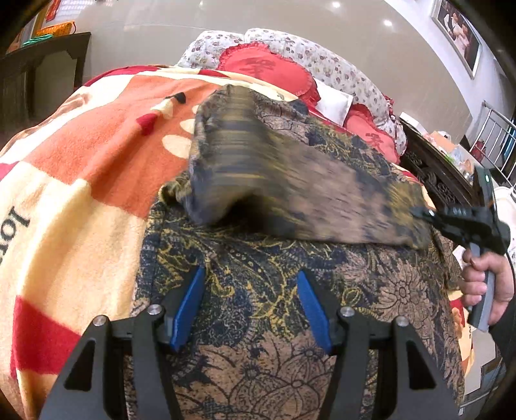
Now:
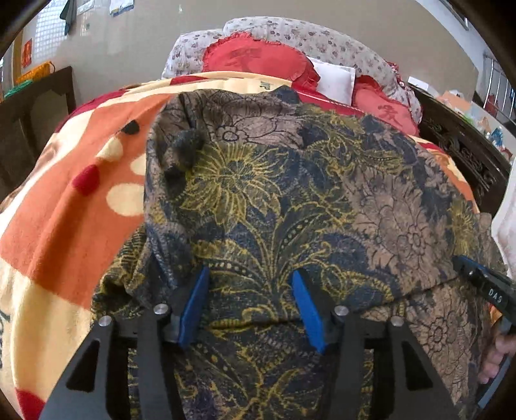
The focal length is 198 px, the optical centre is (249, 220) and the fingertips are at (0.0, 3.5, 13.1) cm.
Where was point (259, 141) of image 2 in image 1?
[279, 132]
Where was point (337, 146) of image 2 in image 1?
[332, 151]
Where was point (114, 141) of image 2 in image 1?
[169, 102]
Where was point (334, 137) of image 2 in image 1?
[330, 144]
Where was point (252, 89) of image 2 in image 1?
[272, 96]
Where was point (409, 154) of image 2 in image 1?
[384, 168]
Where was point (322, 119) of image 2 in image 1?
[323, 130]
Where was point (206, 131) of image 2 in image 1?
[242, 116]
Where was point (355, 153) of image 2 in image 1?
[343, 158]
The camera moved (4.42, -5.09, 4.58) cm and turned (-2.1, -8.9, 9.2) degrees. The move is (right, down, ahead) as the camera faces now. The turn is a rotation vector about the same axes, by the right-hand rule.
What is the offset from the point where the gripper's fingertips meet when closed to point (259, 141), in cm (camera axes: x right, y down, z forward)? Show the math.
In image 1: (279, 132)
Lens distortion: small
Corrected for the turn = (279, 132) rotated by (2.1, 8.9, -9.2) degrees = (296, 114)
Shift in x = 296 - 259 = 37 px
Pixels from centre = 296 - 249 = 47 px
Depth = (focal length · move right - pixels from centre · move ahead) / shift = (198 · 4.42 - 47 · 4.58) / 37 = (875.16 - 215.26) / 37 = 659.9 / 37 = 17.8 cm
Right of the camera ≈ 0.9 cm
Down from the camera ≈ -7.6 cm
From the fingertips = (right, down, depth) - fingertips = (0.9, -7.6, 17.8) - (0.0, 3.5, 13.1) = (0.9, -11.1, 4.7) cm
If I closed now, would that point be between the fingertips? no
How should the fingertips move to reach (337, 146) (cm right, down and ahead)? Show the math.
In image 1: (332, 151)
Lens distortion: too large to triangulate
Depth ≈ 18.2 cm
Right of the camera ≈ 9.3 cm
Down from the camera ≈ -7.7 cm
From the fingertips = (right, down, depth) - fingertips = (9.3, -7.7, 18.2) - (0.0, 3.5, 13.1) = (9.3, -11.2, 5.1) cm
If I closed now, would that point be between the fingertips? no
